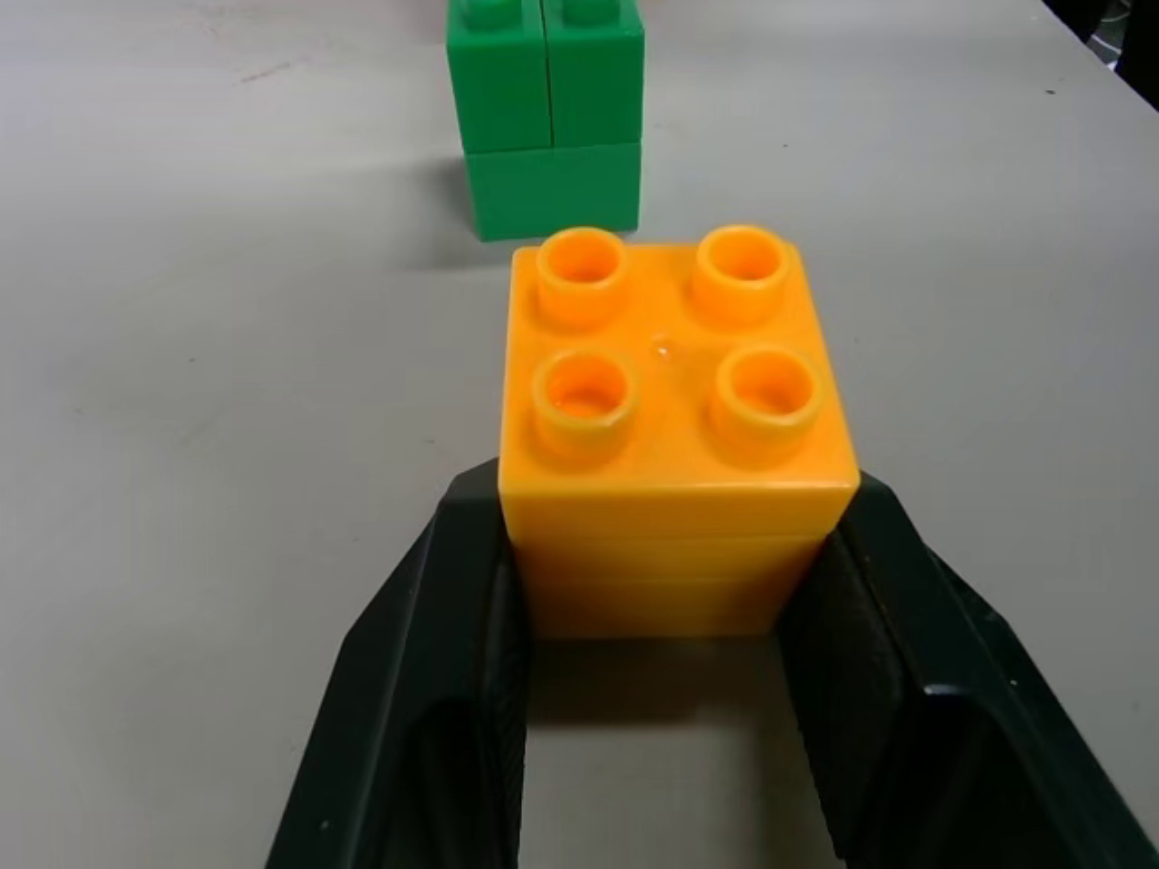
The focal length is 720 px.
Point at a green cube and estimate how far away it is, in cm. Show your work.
Position in the image: (497, 46)
Edge pixels: (452, 77), (546, 71)
Size in the image = √((546 - 452)² + (77 - 71)²) = 94 px
True size ≈ 1.5 cm
Depth = focal length × true size / size in the image = 720 × 1.5 / 94 = 11.5 cm
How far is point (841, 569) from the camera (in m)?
0.070
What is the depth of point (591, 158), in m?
0.128
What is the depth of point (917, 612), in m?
0.063
